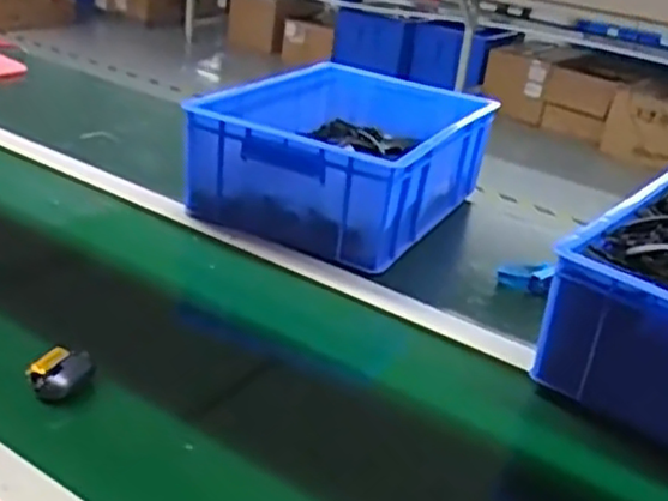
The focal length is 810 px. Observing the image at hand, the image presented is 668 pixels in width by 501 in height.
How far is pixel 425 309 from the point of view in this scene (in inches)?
35.88

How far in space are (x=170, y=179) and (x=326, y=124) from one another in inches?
10.39

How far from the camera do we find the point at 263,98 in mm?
1121

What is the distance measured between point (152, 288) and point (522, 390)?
18.90 inches

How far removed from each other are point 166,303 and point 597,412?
1.797 ft

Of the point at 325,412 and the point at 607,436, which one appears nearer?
the point at 607,436

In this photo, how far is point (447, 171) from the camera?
3.501 ft

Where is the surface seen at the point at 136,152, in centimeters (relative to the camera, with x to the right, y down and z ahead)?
(-31.1, -15.4, 127.6)

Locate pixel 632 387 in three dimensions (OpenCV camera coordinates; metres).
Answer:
(0.259, 0.119, 0.699)

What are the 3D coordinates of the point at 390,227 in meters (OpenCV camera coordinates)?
(0.065, -0.027, 0.926)

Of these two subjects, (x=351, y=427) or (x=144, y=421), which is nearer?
(x=144, y=421)

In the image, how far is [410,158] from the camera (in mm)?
908

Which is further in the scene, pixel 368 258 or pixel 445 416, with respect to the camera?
pixel 368 258

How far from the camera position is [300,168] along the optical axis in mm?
925

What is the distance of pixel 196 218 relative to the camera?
1034 mm

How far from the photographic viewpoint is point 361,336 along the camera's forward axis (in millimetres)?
937

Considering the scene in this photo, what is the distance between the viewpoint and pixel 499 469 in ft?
2.65

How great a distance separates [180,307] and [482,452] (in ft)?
1.37

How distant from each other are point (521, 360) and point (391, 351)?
0.16 m

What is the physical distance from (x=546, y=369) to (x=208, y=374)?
443mm

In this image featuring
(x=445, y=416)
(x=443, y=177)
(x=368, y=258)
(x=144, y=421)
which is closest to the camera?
(x=144, y=421)

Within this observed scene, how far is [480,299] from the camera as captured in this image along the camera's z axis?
0.93m

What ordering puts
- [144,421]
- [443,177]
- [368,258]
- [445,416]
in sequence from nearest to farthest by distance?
[144,421]
[445,416]
[368,258]
[443,177]
